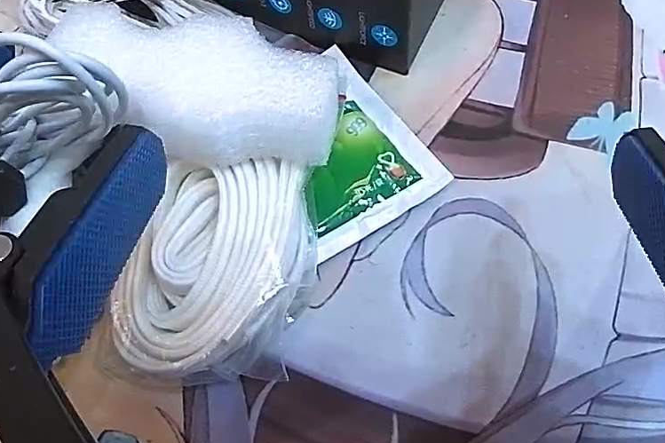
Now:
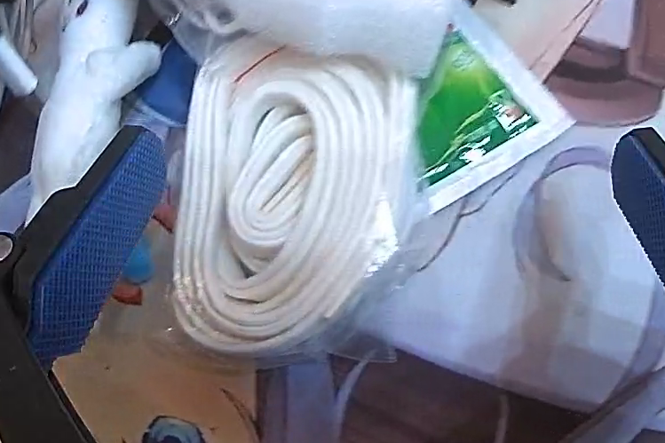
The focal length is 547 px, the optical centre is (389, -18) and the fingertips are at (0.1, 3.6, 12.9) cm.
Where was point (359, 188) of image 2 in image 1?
[253, 237]
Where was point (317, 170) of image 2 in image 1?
[220, 223]
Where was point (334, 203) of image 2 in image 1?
[232, 249]
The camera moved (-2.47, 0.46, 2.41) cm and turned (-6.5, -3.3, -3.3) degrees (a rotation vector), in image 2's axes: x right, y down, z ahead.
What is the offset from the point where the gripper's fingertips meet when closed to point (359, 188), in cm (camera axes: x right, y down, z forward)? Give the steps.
In image 1: (253, 237)
Lens distortion: too large to triangulate
Estimated depth ≈ 11.2 cm
Right of the camera ≈ -0.7 cm
Down from the camera ≈ 4.4 cm
From the fingertips = (right, down, depth) − fingertips = (-0.7, 4.4, 11.2) − (0.1, 3.6, 12.9) = (-0.8, 0.8, -1.7) cm
Between the fingers? yes
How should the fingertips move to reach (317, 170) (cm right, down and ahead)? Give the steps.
In image 1: (220, 223)
Lens distortion: too large to triangulate
Estimated depth ≈ 11.5 cm
Right of the camera ≈ -1.6 cm
Down from the camera ≈ 4.2 cm
From the fingertips = (right, down, depth) − fingertips = (-1.6, 4.2, 11.5) − (0.1, 3.6, 12.9) = (-1.7, 0.6, -1.4) cm
Between the fingers? yes
